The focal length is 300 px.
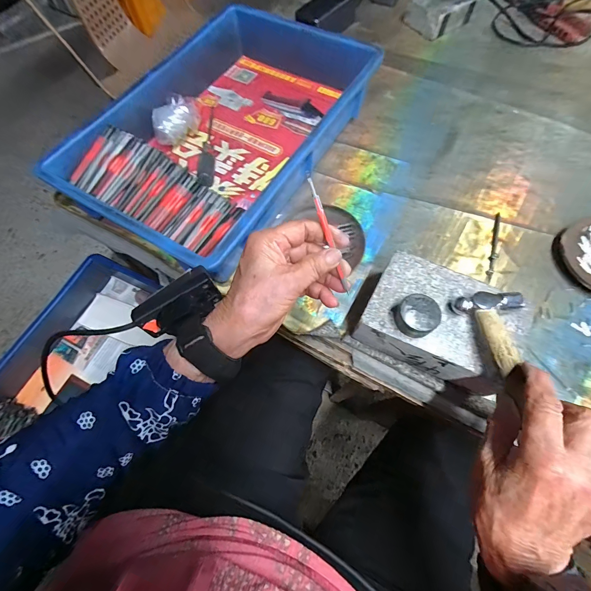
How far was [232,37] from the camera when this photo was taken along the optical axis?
525mm

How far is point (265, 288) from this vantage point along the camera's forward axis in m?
0.23

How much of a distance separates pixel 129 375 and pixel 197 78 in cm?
51.8

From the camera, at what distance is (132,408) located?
0.22m

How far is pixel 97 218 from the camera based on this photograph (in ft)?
1.41

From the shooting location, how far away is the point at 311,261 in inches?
9.66

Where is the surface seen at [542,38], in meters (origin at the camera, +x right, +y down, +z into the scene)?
(0.455, -0.473, 0.561)

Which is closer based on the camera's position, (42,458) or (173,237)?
(42,458)

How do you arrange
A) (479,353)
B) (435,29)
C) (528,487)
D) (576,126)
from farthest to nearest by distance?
(435,29) → (576,126) → (479,353) → (528,487)

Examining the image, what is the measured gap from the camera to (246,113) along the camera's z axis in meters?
0.51

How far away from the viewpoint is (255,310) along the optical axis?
222 millimetres

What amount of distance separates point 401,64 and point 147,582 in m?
0.75

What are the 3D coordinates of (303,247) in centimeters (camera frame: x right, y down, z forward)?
(0.7, -4.3, 27.1)

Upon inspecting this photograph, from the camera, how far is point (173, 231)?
403mm

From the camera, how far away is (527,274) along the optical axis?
38.0cm

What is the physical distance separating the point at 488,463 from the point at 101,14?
112.9 centimetres

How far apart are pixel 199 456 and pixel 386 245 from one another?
0.34 metres

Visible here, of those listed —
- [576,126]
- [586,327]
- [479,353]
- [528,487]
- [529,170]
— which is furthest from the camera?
[576,126]

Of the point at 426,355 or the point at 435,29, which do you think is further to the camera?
the point at 435,29

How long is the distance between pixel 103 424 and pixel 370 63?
53.5 cm

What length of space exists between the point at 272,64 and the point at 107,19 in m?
0.53

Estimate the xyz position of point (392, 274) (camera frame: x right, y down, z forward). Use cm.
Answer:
(10.2, -2.2, 32.1)

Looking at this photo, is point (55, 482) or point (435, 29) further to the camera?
point (435, 29)
